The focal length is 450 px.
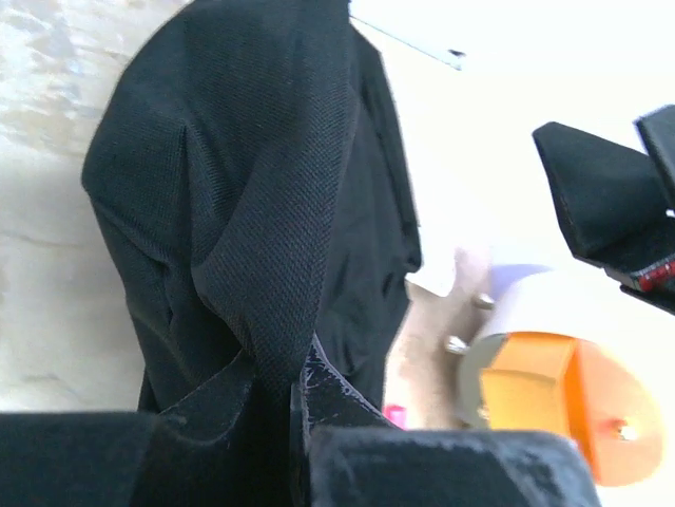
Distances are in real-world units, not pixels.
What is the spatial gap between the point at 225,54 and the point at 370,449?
14.7 cm

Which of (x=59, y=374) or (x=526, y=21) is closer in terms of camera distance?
(x=59, y=374)

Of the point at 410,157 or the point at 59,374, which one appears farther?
the point at 410,157

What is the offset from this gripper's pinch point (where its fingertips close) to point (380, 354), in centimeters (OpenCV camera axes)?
(5.5, 6.8, 28.0)

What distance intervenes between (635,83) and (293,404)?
749 mm

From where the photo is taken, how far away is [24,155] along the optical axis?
251mm

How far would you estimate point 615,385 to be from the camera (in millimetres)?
516

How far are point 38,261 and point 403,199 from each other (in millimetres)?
328

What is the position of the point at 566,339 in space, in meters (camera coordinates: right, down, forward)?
(0.260, 0.098, 0.526)

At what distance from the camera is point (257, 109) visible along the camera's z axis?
0.139 m

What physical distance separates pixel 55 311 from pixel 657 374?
1.911 feet

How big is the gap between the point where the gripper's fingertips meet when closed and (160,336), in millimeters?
45

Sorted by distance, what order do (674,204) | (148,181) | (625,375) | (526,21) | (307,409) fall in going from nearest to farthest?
1. (307,409)
2. (148,181)
3. (674,204)
4. (625,375)
5. (526,21)

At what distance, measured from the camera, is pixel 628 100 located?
2.138 feet

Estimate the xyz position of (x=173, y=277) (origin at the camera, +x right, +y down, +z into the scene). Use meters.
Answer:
(-0.052, 0.007, 0.140)

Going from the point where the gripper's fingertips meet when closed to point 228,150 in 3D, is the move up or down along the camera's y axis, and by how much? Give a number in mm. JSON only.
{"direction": "up", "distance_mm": 59}

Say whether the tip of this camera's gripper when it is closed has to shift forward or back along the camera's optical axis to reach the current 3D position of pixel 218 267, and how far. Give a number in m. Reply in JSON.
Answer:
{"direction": "back", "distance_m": 0.037}

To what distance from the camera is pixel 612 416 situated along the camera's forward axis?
53.3cm

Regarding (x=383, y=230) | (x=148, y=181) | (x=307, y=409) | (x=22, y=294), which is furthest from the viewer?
(x=383, y=230)

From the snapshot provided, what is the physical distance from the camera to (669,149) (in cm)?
16.0

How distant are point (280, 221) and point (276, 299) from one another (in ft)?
0.063

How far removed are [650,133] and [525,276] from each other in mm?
641

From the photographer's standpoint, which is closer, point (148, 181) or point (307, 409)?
point (307, 409)

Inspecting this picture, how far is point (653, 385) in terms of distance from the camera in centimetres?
49.4

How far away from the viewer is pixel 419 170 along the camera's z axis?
0.614 metres

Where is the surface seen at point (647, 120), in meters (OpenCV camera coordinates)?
(0.106, -0.045, 0.160)

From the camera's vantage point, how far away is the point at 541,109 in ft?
2.366
